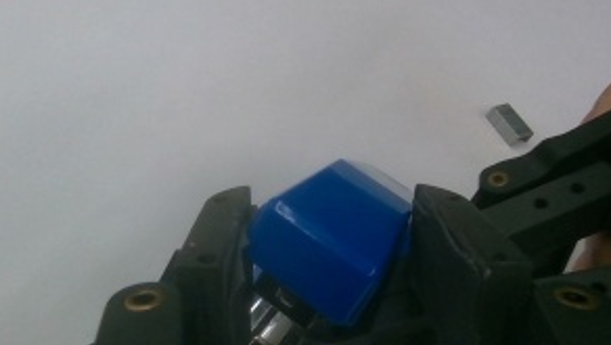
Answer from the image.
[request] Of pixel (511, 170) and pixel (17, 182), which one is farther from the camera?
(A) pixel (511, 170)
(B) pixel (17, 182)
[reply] (B)
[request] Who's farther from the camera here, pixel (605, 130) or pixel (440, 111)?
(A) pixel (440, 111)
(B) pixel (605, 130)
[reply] (A)
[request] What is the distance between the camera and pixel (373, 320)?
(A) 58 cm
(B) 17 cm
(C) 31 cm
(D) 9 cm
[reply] (D)
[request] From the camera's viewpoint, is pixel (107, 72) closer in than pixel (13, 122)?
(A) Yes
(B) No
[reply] (B)
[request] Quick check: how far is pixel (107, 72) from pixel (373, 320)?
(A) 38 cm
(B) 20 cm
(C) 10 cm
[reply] (B)
